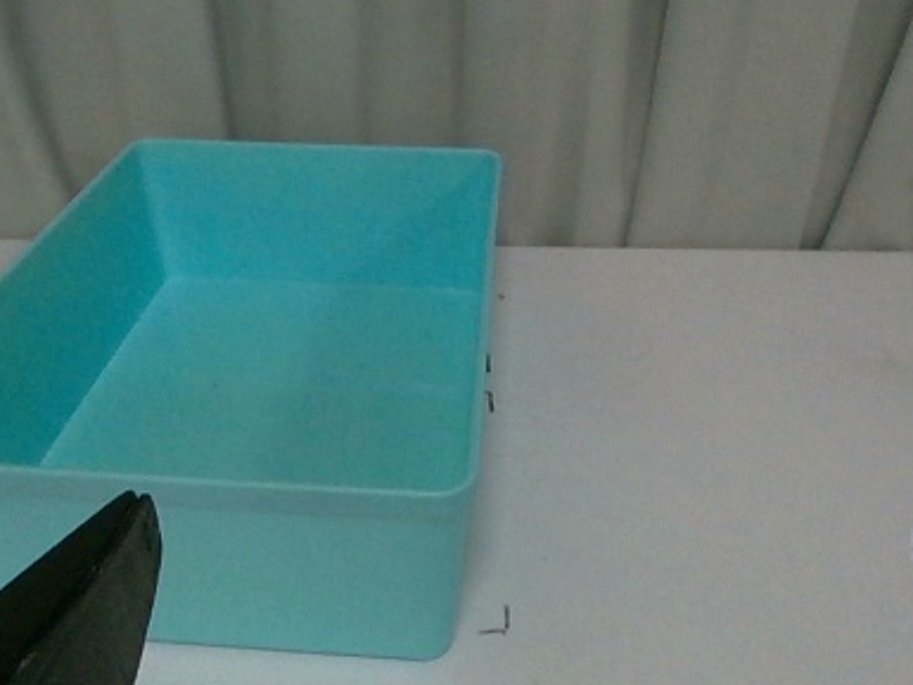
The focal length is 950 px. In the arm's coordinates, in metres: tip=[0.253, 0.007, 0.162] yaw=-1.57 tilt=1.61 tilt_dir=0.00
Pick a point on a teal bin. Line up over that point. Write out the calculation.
Teal bin: pixel (397, 574)
Where the gripper would land: below the image
Error right in the image ≈ -0.020 m
Error up in the image ≈ 0.188 m
Image right, in the arm's axes = (cos(yaw), sin(yaw)) = (cos(-1.57), sin(-1.57)) = (0.001, -1.000)
Image up, in the arm's axes = (-sin(yaw), cos(yaw)) = (1.000, 0.001)
Move = error right × image right + error up × image up = -0.020 × (0.001, -1.000) + 0.188 × (1.000, 0.001) = (0.188, 0.020) m
Goal = tip + move = (0.253, 0.007) + (0.188, 0.020) = (0.441, 0.027) m
Length of the move = √(0.188² + 0.020²) = 0.189 m
Lined up before the move (within 0.02 m)? 0.189 ≥ 0.02, so no
